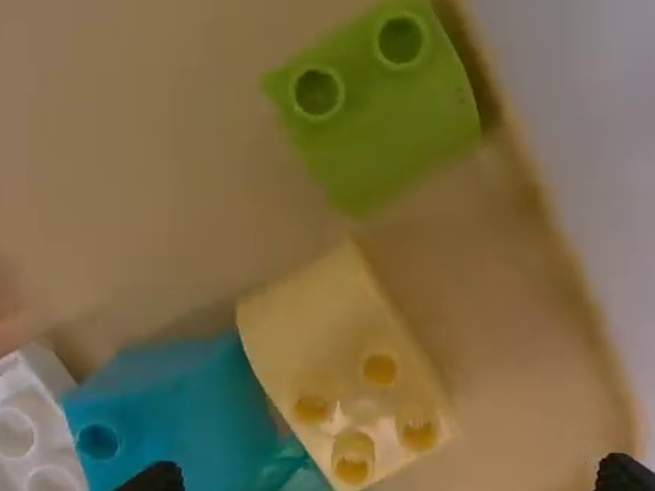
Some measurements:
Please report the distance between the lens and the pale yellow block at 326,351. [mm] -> 122 millimetres
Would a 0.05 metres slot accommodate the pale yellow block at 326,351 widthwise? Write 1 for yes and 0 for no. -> 1
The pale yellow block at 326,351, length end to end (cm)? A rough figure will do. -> 5 centimetres
